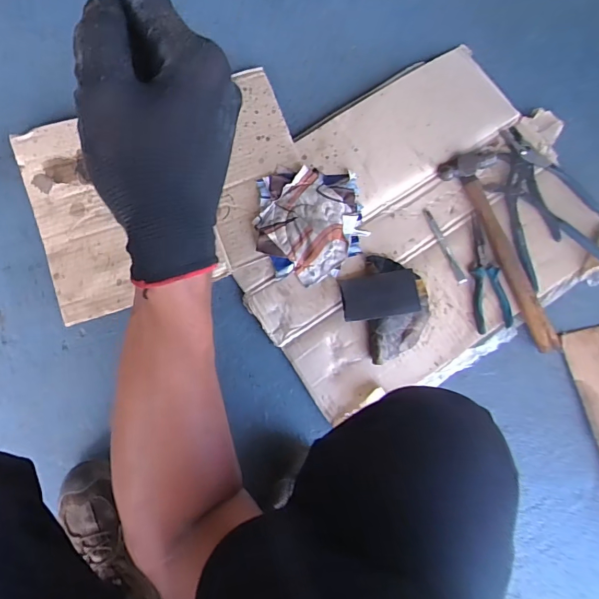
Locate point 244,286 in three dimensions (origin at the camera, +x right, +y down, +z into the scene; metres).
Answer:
(-0.092, -0.022, 0.667)

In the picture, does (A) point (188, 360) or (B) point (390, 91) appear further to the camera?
(B) point (390, 91)

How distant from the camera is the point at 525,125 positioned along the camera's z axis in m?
0.78

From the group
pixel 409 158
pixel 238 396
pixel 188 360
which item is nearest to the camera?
pixel 188 360

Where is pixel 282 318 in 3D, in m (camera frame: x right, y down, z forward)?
(-0.030, 0.029, 0.672)

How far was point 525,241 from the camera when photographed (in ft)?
2.45

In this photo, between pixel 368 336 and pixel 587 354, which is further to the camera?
pixel 587 354

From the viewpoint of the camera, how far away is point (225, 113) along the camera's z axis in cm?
22.0

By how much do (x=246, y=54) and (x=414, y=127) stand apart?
325mm

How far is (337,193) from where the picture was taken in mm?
689

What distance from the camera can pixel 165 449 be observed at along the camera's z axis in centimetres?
28.9

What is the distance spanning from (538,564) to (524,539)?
42mm

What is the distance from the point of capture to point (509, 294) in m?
0.72

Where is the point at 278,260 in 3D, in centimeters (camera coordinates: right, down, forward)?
(-3.6, -6.3, 66.7)

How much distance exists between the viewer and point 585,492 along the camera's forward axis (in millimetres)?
748

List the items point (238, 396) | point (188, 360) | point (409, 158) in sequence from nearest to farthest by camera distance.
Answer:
point (188, 360) → point (238, 396) → point (409, 158)

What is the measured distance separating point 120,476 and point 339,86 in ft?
2.24

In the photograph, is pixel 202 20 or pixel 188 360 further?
pixel 202 20

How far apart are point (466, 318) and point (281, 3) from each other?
659 millimetres

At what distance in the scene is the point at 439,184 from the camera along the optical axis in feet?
2.39

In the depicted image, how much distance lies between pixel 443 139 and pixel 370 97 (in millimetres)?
144

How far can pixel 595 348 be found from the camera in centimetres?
77.6

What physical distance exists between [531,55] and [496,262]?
0.47 m
